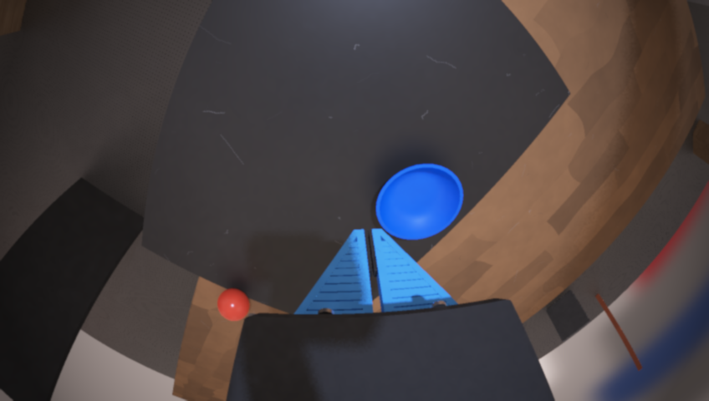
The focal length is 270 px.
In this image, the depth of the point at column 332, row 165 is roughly 233 millimeters.
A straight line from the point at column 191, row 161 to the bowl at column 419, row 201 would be 221 millimeters long.
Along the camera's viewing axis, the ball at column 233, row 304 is 288 millimeters out.
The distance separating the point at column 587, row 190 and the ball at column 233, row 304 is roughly 480 millimeters.
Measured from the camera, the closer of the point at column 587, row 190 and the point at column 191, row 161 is the point at column 191, row 161.
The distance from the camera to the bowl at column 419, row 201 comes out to 254 millimeters.
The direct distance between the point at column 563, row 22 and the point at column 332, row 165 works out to 264 millimeters.
